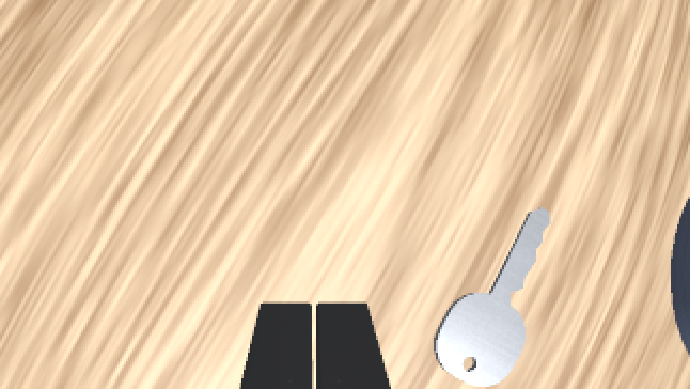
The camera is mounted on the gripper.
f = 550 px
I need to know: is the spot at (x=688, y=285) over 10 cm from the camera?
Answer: yes
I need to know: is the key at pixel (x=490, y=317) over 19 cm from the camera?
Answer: no
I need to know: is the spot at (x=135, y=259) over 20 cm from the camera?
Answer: no
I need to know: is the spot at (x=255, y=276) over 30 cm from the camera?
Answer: no
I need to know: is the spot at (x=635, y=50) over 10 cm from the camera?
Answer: yes
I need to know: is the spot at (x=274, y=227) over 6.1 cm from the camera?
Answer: yes
